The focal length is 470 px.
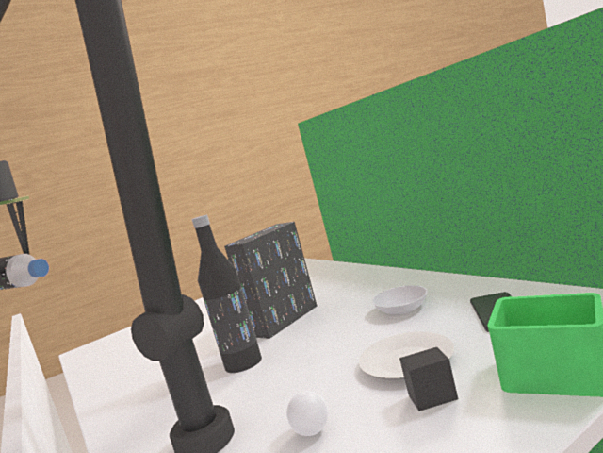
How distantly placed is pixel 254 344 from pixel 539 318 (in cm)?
50.2

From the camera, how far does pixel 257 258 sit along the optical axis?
1017 mm

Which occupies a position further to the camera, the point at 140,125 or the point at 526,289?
the point at 526,289

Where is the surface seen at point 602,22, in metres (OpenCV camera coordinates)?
(0.533, -0.361, 0.834)

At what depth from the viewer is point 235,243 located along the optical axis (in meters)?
1.03

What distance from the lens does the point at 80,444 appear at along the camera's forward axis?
7.099ft

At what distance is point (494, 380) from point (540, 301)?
0.13 meters

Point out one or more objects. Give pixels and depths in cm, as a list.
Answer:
- bottle (225,304): 87.4 cm
- box (272,277): 104.5 cm
- plate (398,346): 81.0 cm
- ball (307,413): 61.2 cm

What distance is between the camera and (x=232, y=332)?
0.88m

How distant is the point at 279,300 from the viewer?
3.456 ft

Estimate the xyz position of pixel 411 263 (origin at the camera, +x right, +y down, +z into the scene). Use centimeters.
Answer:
(33.7, 11.4, 144.7)

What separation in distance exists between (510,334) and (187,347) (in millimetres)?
425

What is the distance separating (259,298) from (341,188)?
0.72m

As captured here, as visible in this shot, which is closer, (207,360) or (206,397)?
(206,397)

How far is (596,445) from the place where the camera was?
109.9 cm

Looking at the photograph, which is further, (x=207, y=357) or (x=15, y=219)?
(x=207, y=357)

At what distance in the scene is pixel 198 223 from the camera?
2.865 ft

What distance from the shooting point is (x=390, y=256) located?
1519 mm
